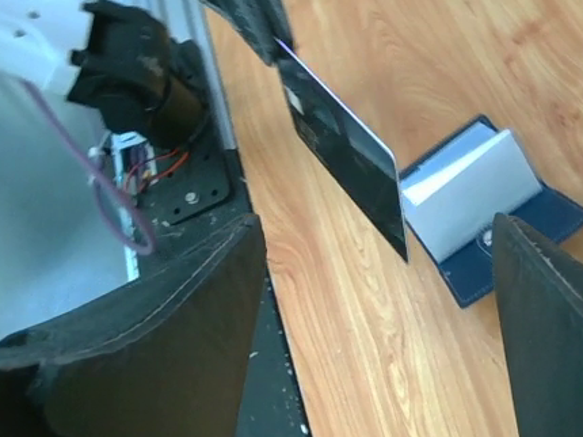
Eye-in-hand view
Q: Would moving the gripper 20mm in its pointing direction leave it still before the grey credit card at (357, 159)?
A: yes
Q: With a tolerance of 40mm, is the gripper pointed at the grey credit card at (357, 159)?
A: yes
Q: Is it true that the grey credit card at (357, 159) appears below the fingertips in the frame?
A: no
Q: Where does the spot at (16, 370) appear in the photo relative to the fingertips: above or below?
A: below
